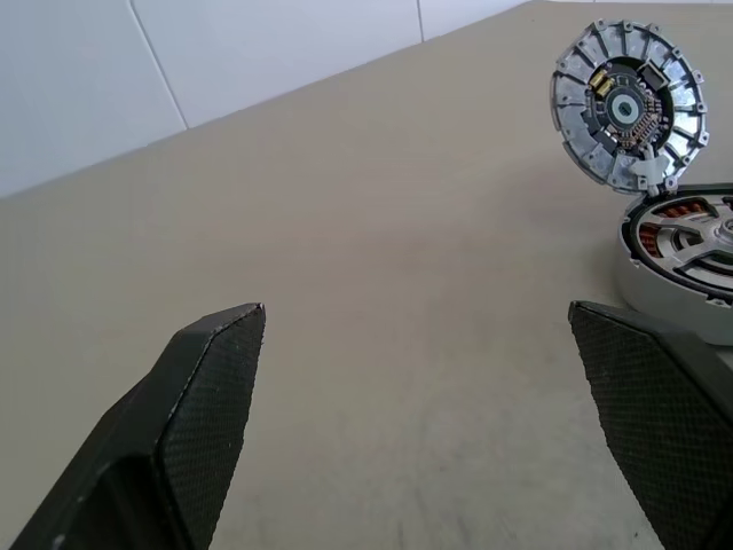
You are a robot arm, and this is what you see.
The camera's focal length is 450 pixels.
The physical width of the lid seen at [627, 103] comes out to 8.5 centimeters.
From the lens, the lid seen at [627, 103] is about 22.9 centimeters away.
